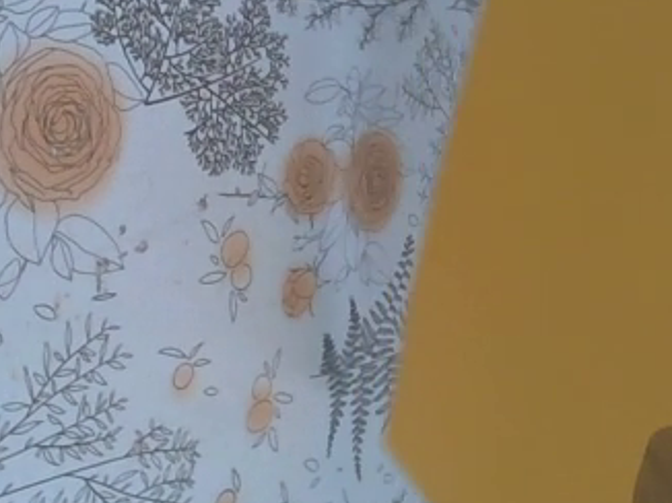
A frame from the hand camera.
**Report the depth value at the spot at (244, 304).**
26.4 cm.

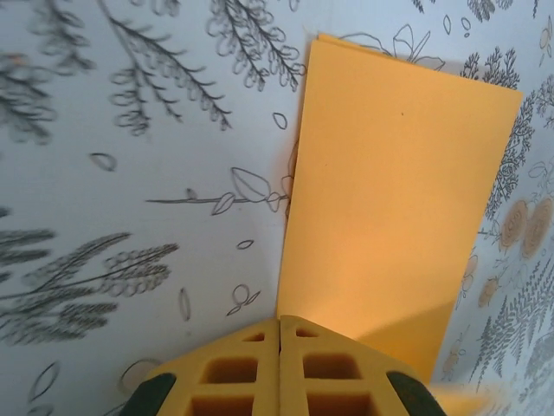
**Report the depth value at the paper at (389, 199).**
10.4 cm.

